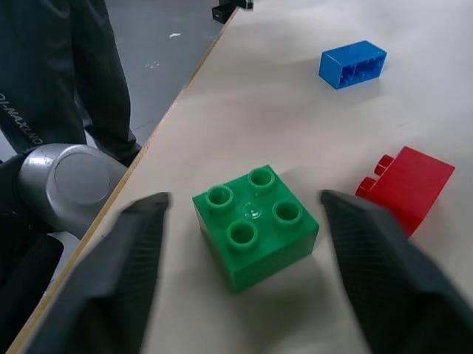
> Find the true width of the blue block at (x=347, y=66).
2.4 centimetres
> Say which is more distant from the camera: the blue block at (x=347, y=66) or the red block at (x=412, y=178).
The blue block
